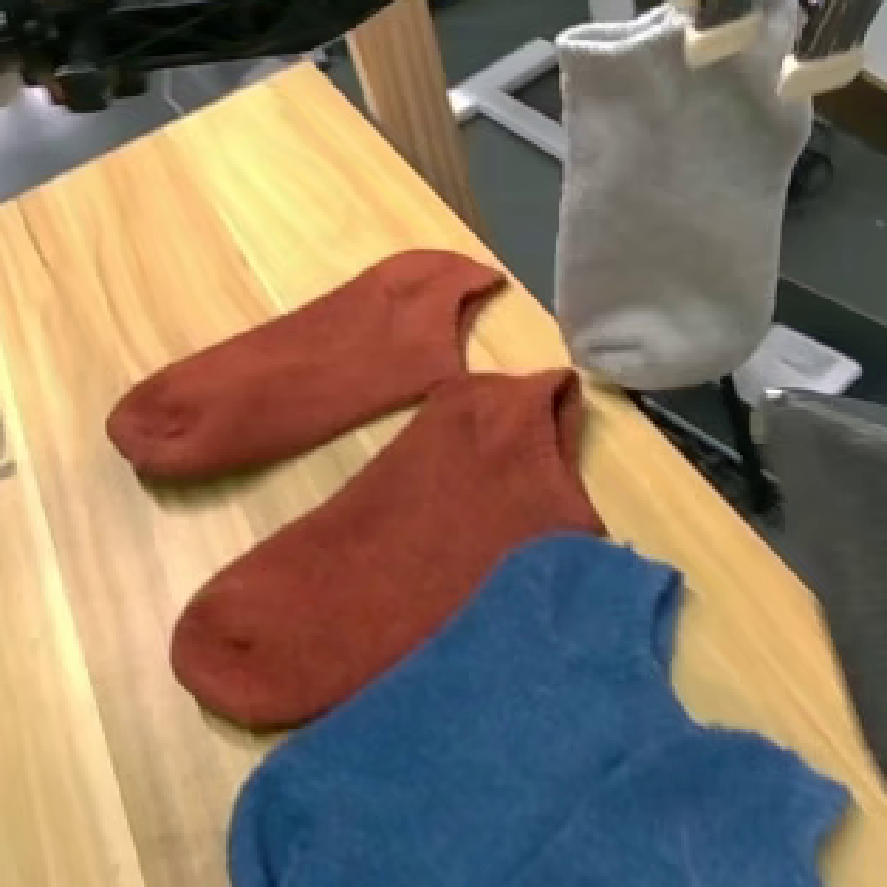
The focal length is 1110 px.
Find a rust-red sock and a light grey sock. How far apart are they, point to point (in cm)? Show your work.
Rust-red sock: at (247, 405), depth ≈ 49.1 cm
Light grey sock: at (679, 153), depth ≈ 35.2 cm
Difference across the image ≈ 17.1 cm
Depth difference = 49.1 − 35.2 = 13.9 cm
Distance = √(difference across the image² + depth difference²) = √(17.1² + 13.9²) = 22.0 cm
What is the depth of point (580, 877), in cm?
31.0
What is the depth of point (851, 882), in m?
0.298
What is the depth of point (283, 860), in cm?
33.7
